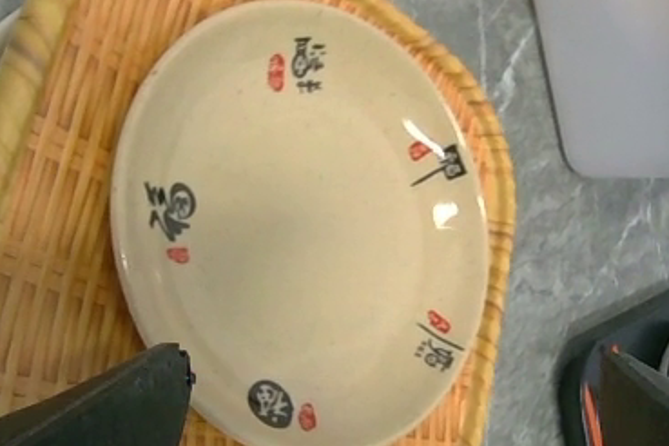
Query: Tell me the distance from the viewpoint to the printed cream plate @ 300,220. Round it.
Result: about 0.24 meters
Query: Tool tip moves 0.04 meters along its heading. Still short of the orange woven-look plate @ 20,316 afterwards? Reply YES or NO.
Result: NO
Query: Do we move right or left to line up with the printed cream plate @ 300,220?
Result: left
Query: Whether the orange woven-look plate @ 20,316 is to the gripper's right. Reply YES or NO.
Result: NO
